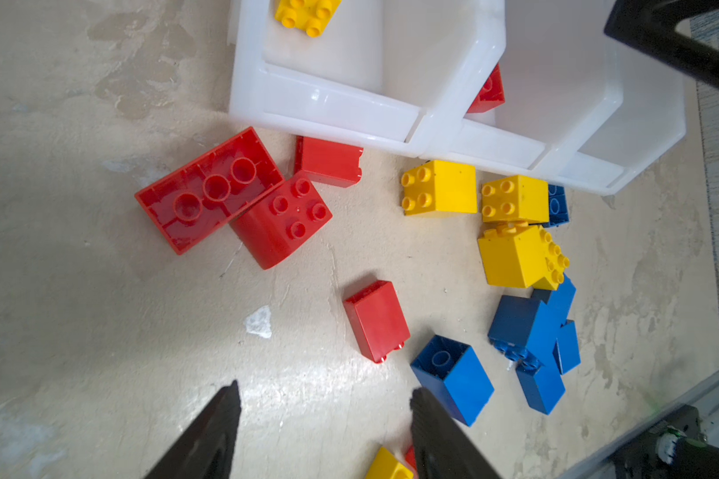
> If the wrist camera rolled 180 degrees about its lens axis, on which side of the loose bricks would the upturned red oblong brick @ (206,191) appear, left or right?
Right
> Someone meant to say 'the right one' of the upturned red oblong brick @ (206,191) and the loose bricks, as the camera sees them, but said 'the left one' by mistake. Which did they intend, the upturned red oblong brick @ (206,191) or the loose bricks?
The loose bricks
